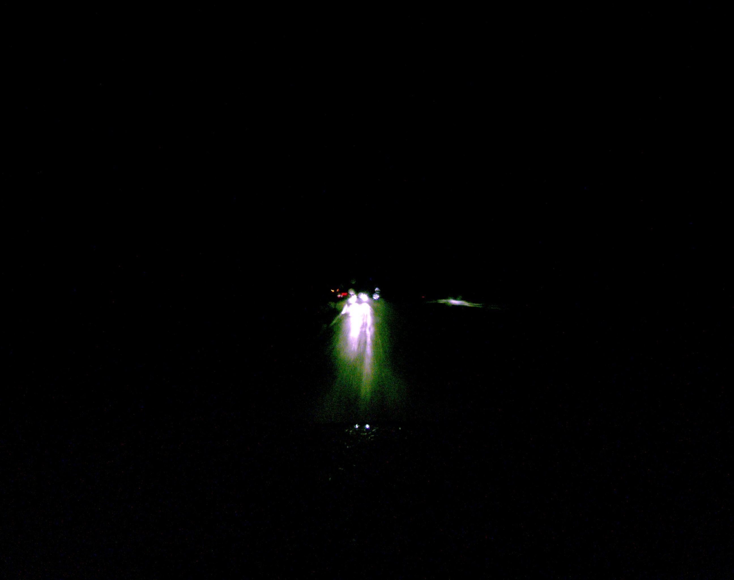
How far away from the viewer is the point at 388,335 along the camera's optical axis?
9597mm

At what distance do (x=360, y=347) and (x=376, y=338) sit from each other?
1483mm

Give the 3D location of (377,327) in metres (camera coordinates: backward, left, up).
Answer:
(-11.36, -0.40, -1.53)

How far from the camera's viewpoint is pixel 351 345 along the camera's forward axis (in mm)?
7983

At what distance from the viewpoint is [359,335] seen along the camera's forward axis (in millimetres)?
9877

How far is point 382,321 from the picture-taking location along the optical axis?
13.8 meters

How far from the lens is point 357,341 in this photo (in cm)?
853

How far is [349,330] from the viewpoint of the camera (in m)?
11.0

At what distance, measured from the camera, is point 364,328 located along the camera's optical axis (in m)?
11.5

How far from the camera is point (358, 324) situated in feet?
42.3

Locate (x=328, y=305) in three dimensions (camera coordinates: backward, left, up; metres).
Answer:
(-22.81, 3.49, -1.10)

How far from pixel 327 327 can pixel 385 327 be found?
101 inches

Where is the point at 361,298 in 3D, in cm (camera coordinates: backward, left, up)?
(-3683, 99, -73)

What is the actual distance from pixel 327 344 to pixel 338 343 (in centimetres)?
34

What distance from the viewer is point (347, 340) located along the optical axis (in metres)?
8.76
